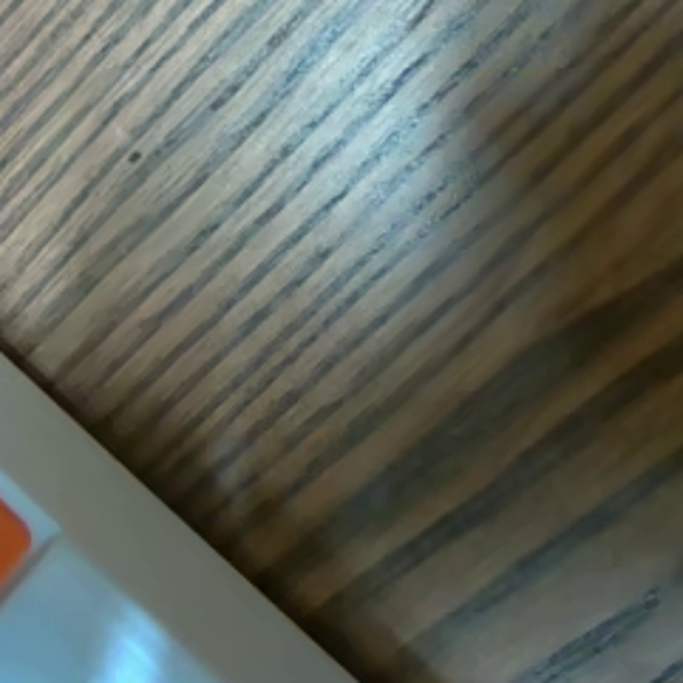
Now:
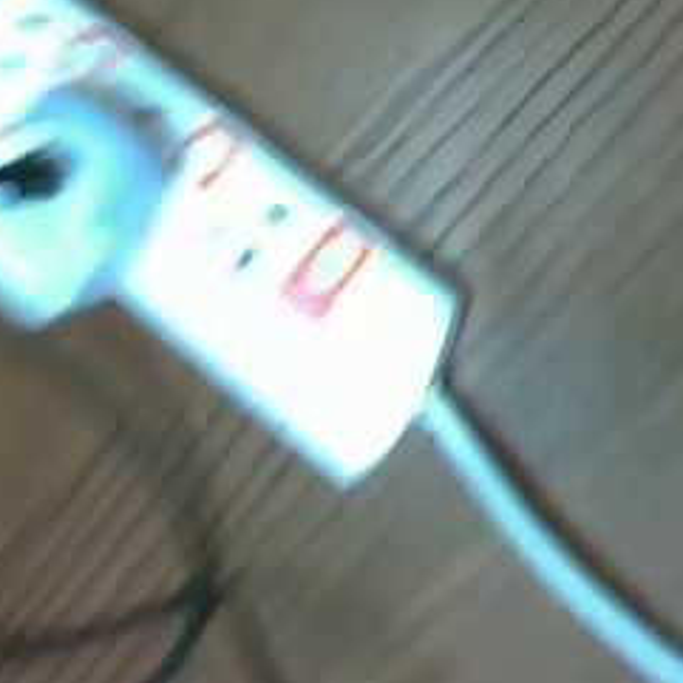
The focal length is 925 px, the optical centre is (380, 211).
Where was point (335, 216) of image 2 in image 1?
out of view
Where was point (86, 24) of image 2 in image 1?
out of view
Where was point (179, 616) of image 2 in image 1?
out of view
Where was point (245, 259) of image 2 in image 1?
out of view
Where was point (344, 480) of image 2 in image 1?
out of view
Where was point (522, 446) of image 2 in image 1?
out of view
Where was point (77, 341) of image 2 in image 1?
out of view
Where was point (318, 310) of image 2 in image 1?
out of view
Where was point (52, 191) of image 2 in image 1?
out of view
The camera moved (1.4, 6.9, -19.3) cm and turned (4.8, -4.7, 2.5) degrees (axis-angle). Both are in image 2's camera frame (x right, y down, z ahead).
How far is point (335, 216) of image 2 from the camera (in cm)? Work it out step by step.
In image 1: out of view, so can't triangulate
Estimated depth ~ 29.0 cm
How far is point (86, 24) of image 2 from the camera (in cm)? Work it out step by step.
In image 1: out of view, so can't triangulate
Estimated depth ~ 30.9 cm
